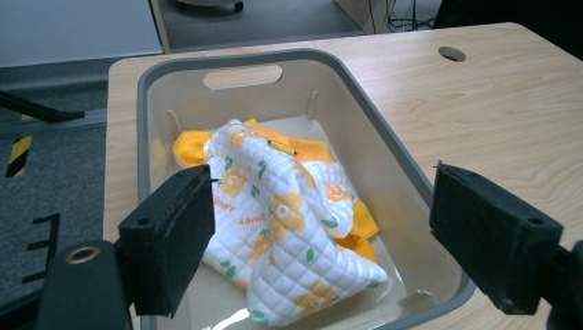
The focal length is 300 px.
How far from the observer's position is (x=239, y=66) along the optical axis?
0.301 meters

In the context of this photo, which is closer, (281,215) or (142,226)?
(142,226)

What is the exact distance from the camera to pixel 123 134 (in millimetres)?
333

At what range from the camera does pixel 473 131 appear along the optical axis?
0.394 meters

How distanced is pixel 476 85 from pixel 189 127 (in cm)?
43.3

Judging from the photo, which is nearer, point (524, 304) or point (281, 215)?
point (524, 304)

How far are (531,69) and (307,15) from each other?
1.466 meters

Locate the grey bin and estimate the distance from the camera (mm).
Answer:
(406,165), 231 mm

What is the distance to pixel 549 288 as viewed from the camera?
0.207 ft

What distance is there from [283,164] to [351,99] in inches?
4.85

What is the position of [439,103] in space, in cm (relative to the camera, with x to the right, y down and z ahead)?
(21.1, -8.8, 42.5)

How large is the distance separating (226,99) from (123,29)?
1189 millimetres

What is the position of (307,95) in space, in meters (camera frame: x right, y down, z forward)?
(0.018, -0.082, 0.350)

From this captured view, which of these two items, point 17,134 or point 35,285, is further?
point 17,134

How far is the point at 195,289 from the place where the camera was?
0.235 meters

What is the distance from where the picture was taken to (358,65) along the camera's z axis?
469mm

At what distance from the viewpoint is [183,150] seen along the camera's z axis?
0.302 metres

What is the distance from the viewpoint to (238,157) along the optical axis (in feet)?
0.838
